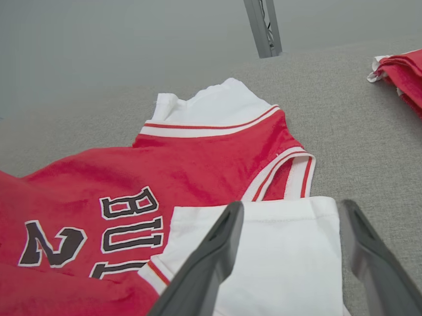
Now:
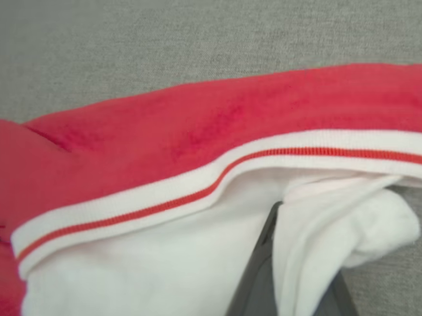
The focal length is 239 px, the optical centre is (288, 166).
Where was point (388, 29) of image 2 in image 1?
[288, 131]
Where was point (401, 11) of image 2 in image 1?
[294, 121]
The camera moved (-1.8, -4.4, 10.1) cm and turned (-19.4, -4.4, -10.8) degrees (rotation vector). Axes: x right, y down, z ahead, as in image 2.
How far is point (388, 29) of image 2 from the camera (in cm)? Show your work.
Same point in image 1: (288, 131)
Lens distortion: small
Corrected for the turn = (288, 131) rotated by (19.4, 4.4, 10.8) degrees = (323, 43)
Parallax in x = 323 - 388 = -65 px
Pixels from centre = 323 - 288 = 35 px
Depth = (focal length · move right - pixels from centre · move ahead) / parallax = (239 · (-1.8) - 35 · 10.1) / (-65) = (-430.2 - 353.5) / (-65) = -783.7 / (-65) = 12.1 cm
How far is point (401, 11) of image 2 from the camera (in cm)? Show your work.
Same point in image 1: (294, 121)
Lens distortion: small
Corrected for the turn = (294, 121) rotated by (19.4, 4.4, 10.8) degrees = (332, 32)
Parallax in x = 332 - 401 = -69 px
Pixels from centre = 332 - 288 = 44 px
Depth = (focal length · move right - pixels from centre · move ahead) / parallax = (239 · (-1.8) - 44 · 10.1) / (-69) = (-430.2 - 444.4) / (-69) = -874.6 / (-69) = 12.7 cm
